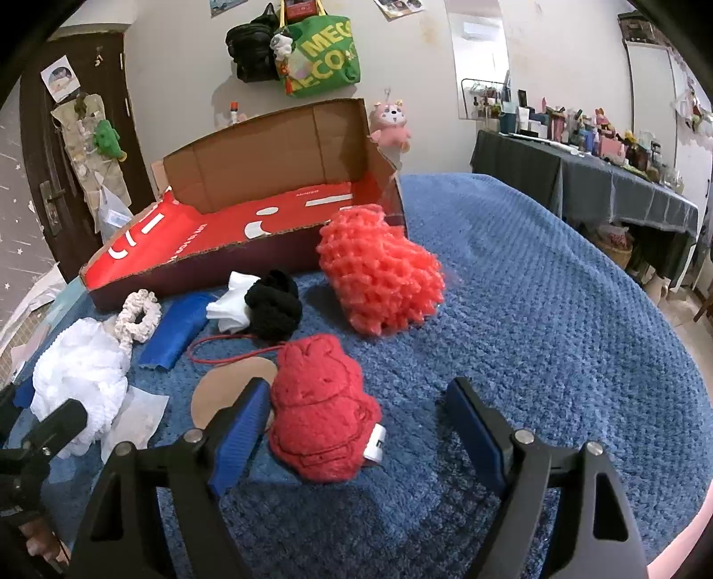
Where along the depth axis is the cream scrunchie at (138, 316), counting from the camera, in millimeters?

Looks like 190 millimeters.

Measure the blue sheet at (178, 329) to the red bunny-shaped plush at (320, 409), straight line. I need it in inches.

It's about 5.6 inches.

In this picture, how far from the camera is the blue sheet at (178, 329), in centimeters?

16.9 centimeters, roughly.

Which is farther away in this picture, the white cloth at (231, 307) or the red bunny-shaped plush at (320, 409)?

the white cloth

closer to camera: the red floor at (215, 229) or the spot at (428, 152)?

The red floor at (215, 229) is closer to the camera.

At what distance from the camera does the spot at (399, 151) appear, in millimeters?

Looks like 1108 millimeters.

